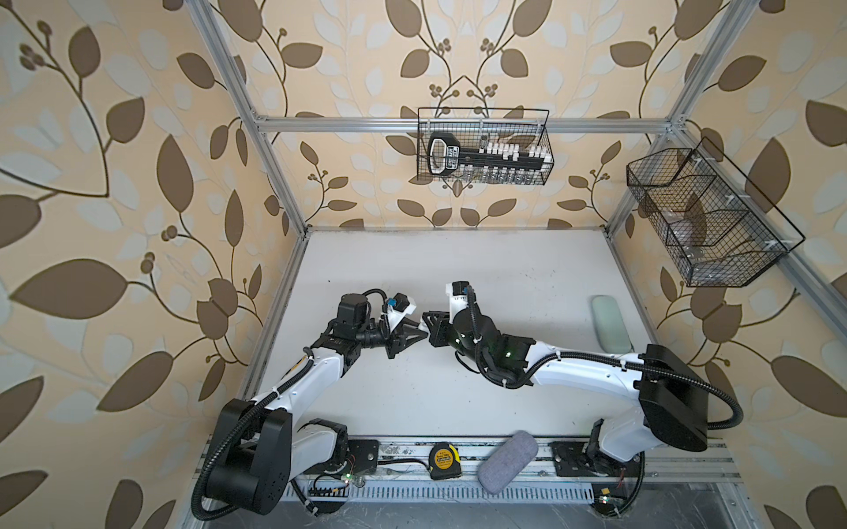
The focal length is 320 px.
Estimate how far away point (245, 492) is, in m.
0.41
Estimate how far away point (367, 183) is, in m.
1.10
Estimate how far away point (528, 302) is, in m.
1.03
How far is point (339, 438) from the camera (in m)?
0.66
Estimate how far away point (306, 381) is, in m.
0.52
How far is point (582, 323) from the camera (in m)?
0.98
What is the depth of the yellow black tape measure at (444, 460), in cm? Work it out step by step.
Physical span ≈ 7.3 cm
Opposite edges: (428, 460), (460, 460)
Span in pixels = 460 − 428 = 32 px
Distance = focal length × physical span ÷ span in pixels = 320 × 7.3 ÷ 32 = 73.0 cm
